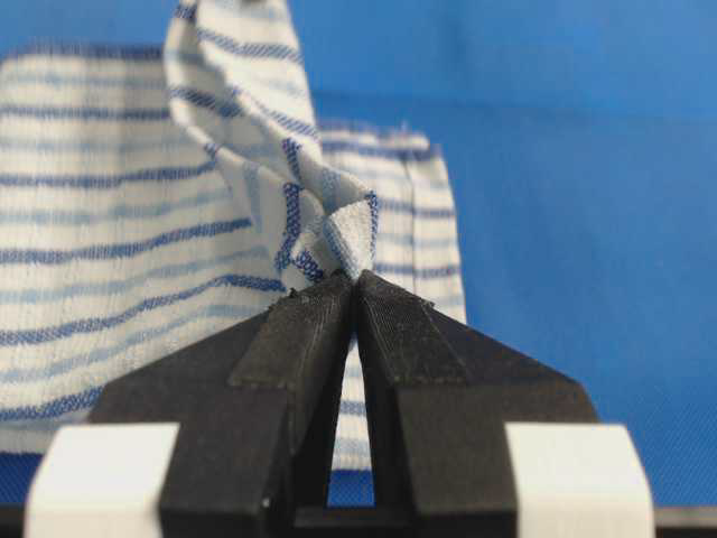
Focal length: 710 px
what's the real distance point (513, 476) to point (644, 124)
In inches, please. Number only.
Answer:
11.2
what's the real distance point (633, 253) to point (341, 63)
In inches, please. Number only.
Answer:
5.8
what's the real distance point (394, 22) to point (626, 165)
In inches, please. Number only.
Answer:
4.8
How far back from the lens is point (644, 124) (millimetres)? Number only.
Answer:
317
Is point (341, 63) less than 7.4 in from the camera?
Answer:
no
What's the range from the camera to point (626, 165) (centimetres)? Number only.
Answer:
30.4
